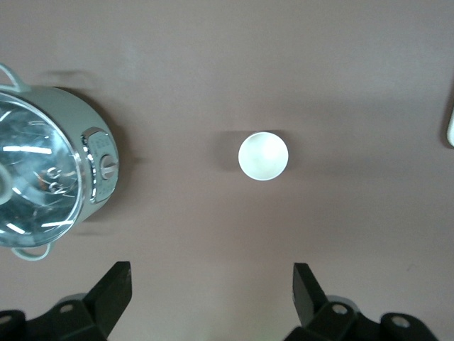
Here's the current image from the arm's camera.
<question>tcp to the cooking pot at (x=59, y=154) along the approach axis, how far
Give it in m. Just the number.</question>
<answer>0.300</answer>
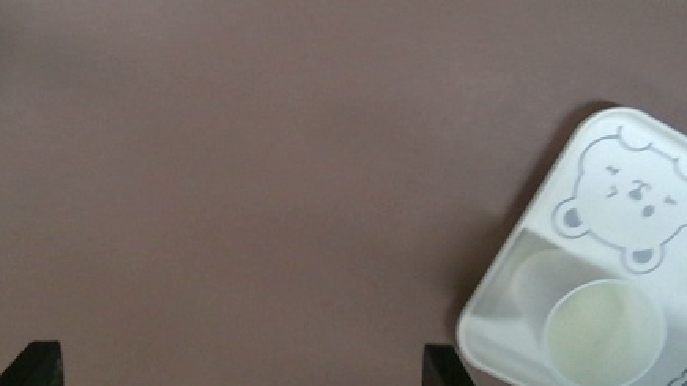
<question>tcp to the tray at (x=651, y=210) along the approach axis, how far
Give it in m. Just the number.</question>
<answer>0.283</answer>
